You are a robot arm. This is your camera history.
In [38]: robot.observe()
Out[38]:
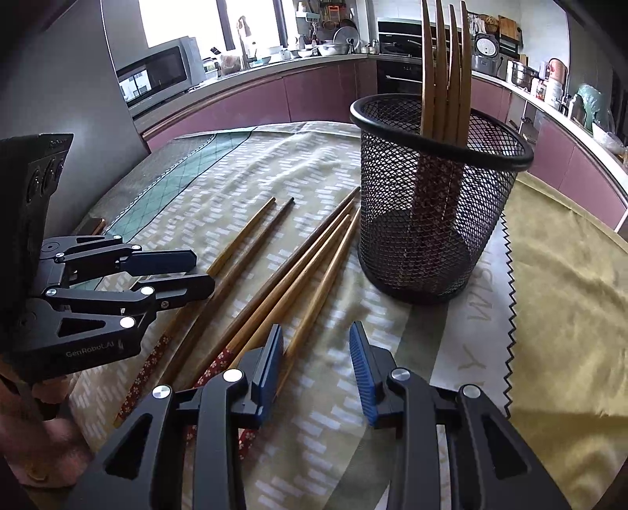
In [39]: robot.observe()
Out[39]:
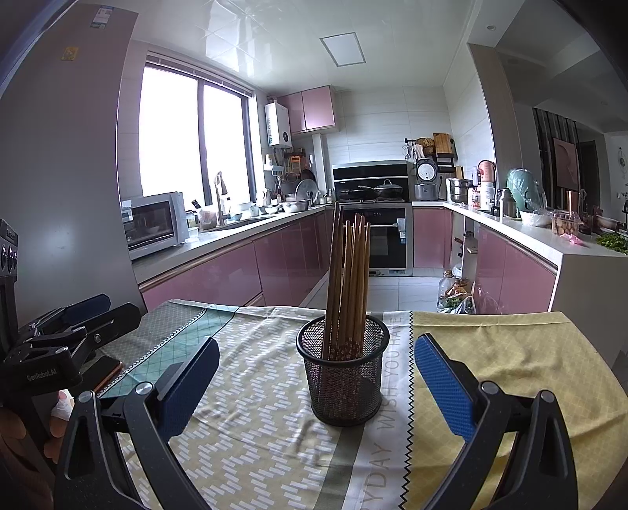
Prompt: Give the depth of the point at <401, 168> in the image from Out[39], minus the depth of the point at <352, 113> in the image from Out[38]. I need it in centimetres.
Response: 237.0 cm.

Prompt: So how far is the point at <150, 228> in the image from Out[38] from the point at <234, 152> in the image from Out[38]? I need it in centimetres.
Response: 16.0 cm.

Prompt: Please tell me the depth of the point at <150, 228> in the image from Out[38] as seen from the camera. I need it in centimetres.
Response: 21.5 cm.

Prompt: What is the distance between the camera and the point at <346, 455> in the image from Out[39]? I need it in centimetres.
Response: 18.1 cm.

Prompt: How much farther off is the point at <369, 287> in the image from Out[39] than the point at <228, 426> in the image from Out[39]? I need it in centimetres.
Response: 209.9 cm.

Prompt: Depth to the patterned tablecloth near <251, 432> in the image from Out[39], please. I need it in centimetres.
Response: 21.6 cm.

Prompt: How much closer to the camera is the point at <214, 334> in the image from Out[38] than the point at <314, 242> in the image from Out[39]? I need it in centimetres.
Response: 215.2 cm.

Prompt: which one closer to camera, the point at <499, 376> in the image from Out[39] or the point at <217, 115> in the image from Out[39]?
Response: The point at <499, 376> in the image from Out[39].

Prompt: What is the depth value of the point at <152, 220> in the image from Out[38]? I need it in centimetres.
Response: 22.6 cm.

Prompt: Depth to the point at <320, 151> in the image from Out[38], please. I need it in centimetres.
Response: 25.9 cm.

